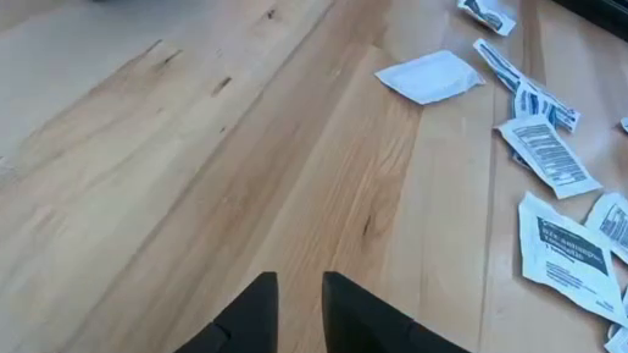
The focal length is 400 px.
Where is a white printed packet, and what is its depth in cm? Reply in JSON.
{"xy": [529, 134], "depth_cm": 24.2}
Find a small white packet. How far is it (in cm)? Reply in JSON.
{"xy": [435, 77], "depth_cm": 24.9}
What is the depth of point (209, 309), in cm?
12.3
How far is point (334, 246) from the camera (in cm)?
15.2
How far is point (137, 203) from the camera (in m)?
0.136
